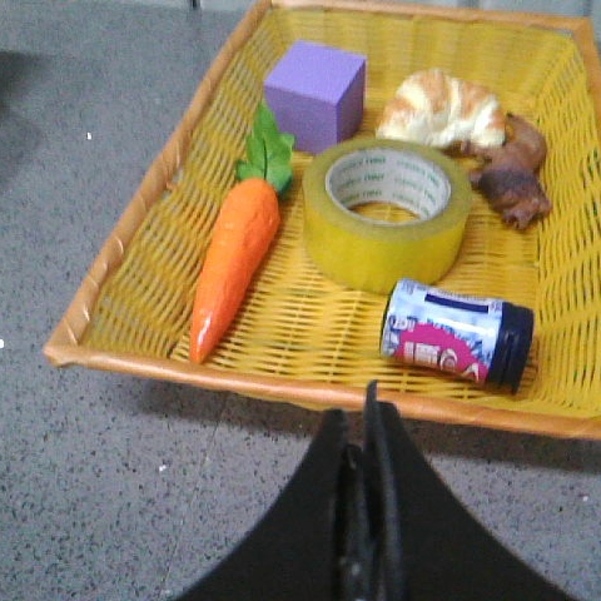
[request] Which lateral side of the toy carrot, as seen in the photo, are the fingertips on?
[reply] Right
[request] to line up with the yellow basket near (301, 343), should the gripper go left or right?
[reply] Left
[request] If you start at the yellow basket near (301, 343) and move toward the toy carrot in the picture, do you go down or up?
[reply] Up
